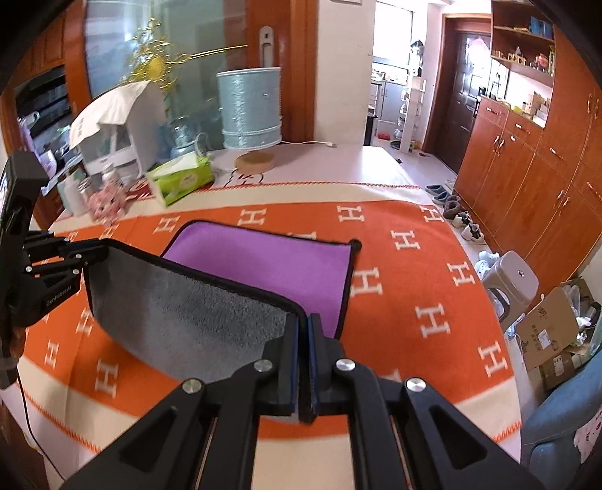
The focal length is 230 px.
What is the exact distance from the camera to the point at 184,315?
0.512 ft

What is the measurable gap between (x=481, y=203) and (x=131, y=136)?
219.4 centimetres

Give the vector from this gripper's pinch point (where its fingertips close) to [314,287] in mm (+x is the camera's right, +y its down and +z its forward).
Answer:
(16, -1, 164)

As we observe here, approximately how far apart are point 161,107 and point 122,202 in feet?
1.133

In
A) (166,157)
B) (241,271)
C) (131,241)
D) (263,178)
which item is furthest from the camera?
(166,157)

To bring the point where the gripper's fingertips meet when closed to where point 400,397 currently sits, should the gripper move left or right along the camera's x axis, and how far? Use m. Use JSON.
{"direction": "right", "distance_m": 0.032}

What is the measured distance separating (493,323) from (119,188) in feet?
2.579

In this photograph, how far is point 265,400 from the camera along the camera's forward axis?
63 mm

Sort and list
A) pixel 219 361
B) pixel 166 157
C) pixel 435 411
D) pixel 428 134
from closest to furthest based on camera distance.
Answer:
1. pixel 435 411
2. pixel 219 361
3. pixel 166 157
4. pixel 428 134

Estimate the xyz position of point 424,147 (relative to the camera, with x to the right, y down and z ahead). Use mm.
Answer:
(1704, -1535, 2587)

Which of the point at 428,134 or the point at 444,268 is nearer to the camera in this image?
the point at 444,268

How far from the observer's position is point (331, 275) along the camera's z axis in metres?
0.304

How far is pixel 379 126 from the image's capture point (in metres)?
2.755

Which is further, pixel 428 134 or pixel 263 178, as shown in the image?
pixel 428 134

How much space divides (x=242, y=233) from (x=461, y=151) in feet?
9.609

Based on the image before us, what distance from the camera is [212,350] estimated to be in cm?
14.7

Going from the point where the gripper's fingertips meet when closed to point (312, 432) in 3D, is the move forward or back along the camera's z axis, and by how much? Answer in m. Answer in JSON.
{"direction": "forward", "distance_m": 0.052}

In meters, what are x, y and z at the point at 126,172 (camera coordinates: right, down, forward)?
(-0.528, -0.260, 0.510)

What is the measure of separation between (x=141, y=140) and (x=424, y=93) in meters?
3.066

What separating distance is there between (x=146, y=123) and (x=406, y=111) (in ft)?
9.285

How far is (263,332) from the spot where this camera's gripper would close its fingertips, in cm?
2.5

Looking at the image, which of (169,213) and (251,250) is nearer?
(251,250)

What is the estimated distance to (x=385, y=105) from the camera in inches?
99.84

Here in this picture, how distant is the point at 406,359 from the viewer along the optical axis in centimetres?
22.9

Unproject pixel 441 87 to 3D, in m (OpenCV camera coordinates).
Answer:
(1.780, -2.191, 1.909)

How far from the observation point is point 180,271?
0.522 feet

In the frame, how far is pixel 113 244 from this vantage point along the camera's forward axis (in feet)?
0.623
